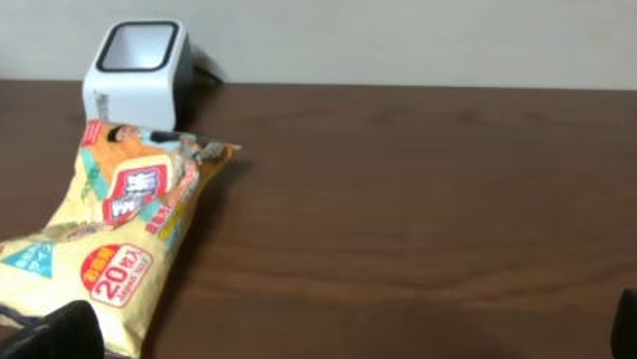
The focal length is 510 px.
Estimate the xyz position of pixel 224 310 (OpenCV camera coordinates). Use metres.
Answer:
(-0.058, 0.081, 0.322)

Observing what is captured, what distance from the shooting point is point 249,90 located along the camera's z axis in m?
0.60

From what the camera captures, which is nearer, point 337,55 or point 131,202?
point 131,202

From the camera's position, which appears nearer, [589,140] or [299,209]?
[299,209]

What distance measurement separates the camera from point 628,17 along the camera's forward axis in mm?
527

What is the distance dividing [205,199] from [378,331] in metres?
0.19

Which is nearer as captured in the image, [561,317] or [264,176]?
[561,317]

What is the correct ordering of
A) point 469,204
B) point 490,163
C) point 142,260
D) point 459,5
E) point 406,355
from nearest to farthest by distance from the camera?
point 406,355, point 142,260, point 469,204, point 490,163, point 459,5

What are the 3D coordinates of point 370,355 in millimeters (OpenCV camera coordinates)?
(30, 99, 288)

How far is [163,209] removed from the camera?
344 millimetres

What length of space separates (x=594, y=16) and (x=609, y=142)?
15.9 centimetres

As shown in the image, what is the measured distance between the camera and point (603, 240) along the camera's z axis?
0.36 m

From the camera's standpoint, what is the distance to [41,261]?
29.4 centimetres

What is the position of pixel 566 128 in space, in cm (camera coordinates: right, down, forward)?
(25.2, -5.2, 49.6)

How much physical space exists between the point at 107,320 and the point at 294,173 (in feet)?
0.69

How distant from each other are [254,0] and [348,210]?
30.0 centimetres

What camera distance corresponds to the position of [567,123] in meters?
0.51

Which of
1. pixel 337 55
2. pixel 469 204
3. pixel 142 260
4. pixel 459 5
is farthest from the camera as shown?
pixel 337 55

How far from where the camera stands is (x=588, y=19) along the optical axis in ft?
1.75

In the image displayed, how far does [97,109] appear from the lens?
497mm

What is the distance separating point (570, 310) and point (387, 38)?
37.1 centimetres

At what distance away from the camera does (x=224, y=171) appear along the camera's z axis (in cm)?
45.7

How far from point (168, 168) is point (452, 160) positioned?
24.5 centimetres
